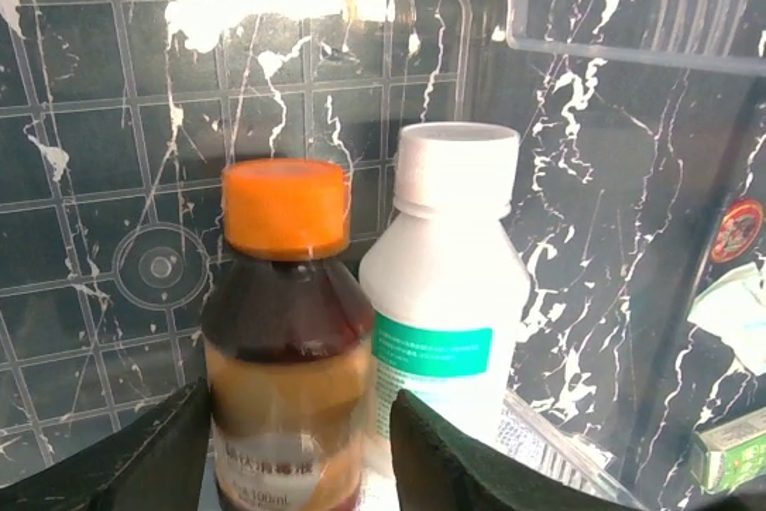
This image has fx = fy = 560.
**Ignoring left-right and up-down, how far ahead of the fingers along the approach axis is the green box near [730, 452]?**
About 4.4 cm.

**The white bottle near [445, 278] sits on which side of the fingers, left or right?**
Right.

**The green box near [730, 452] - right of the hand or not?**
Yes.

**By how much should the gripper move forward to bring its tips level with the small orange cap near [284, 205]?**
About 1.1 cm.

**How far must you still advance to be level with the white bottle near [445, 278]?**
About 1.4 cm.

